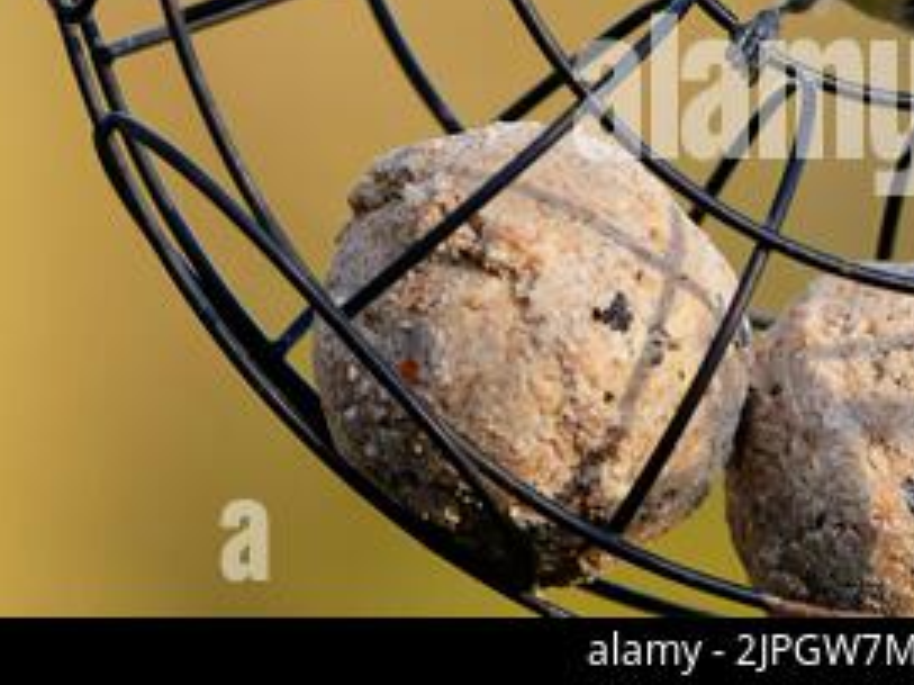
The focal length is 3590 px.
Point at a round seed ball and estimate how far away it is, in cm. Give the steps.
Position in the image: (534, 339)
Opposite edges: (392, 156), (676, 521)
Span in pixels = sqrt((676 - 392)**2 + (521 - 156)**2) = 462 px
Actual span ~ 6.0 cm
Depth = focal length * actual span / span in pixels = 3590 * 6.0 / 462 = 46.6 cm
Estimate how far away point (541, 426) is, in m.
0.466
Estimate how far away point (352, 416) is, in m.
0.474
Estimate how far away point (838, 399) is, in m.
0.485
